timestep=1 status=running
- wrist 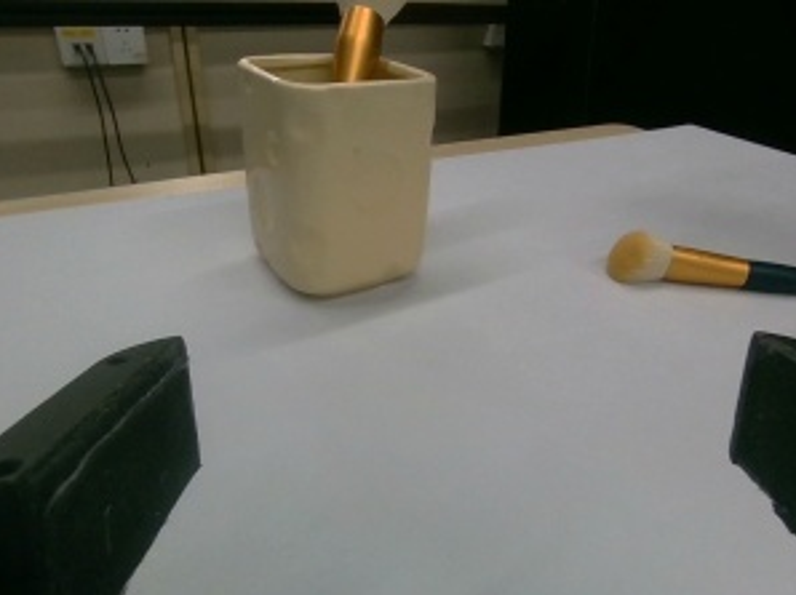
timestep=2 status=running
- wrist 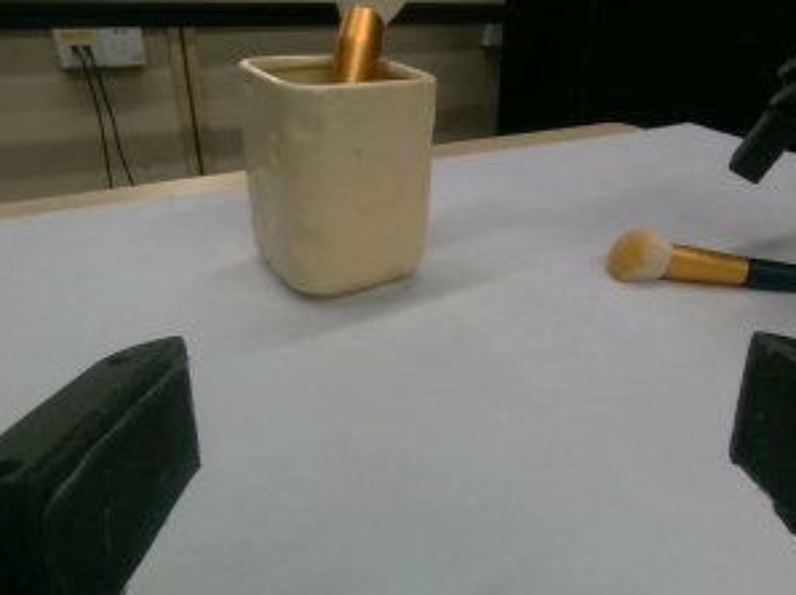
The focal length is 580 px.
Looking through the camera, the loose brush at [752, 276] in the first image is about 33.5 cm away.
